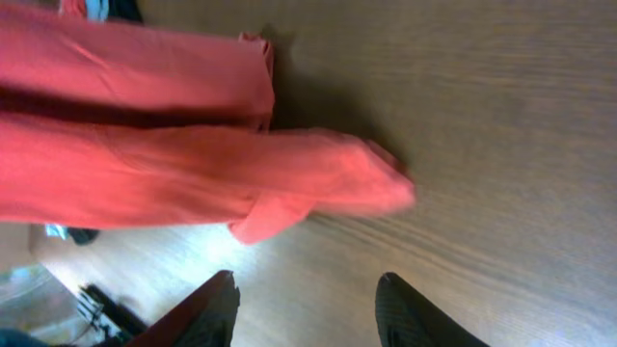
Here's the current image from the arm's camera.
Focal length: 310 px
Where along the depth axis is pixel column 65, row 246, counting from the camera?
The distance between the camera and pixel column 65, row 246 comes out to 29 inches.
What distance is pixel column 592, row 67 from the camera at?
The camera is separated from pixel column 592, row 67 by 10 inches.
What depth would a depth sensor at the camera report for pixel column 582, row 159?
Pixel column 582, row 159 lies at roughly 10 inches from the camera.
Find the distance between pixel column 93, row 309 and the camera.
The z-distance from the camera to pixel column 93, row 309 is 25 inches.
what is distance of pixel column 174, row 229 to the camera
In this image, the depth of pixel column 174, row 229 is roughly 20 inches.
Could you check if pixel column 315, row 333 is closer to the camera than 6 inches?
No.
